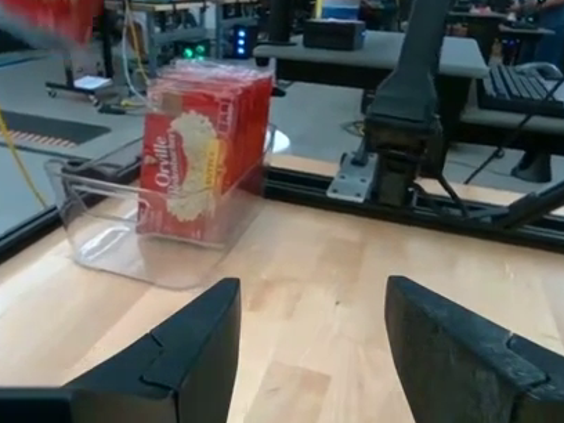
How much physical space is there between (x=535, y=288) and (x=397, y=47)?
697mm

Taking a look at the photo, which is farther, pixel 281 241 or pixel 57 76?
pixel 57 76

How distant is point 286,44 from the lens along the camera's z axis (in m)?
0.976

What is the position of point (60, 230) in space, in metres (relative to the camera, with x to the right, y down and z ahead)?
(-0.257, 0.022, 0.510)

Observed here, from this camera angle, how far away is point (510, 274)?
486 mm

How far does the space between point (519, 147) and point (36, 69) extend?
565.3 cm

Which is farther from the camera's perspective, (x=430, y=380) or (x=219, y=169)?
(x=219, y=169)

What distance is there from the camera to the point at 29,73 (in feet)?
16.652

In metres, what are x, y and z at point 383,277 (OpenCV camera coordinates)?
(0.105, 0.068, 0.466)

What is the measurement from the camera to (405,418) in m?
0.312

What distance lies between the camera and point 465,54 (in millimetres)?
967

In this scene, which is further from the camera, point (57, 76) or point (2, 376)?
point (57, 76)

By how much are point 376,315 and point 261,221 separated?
204mm

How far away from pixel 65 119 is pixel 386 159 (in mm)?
3680

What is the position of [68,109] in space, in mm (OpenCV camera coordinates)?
(-1873, -889, 3890)

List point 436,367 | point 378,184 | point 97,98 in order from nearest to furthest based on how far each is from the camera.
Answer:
point 436,367 → point 378,184 → point 97,98

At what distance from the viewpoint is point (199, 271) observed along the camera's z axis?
1.491 ft

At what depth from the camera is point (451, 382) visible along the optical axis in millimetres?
75

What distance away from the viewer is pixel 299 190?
2.012 feet

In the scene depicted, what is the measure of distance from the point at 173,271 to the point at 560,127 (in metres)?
0.723

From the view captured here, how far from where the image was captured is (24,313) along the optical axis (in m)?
0.383

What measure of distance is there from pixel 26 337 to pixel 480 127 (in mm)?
789

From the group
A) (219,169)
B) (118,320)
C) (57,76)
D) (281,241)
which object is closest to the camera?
(118,320)
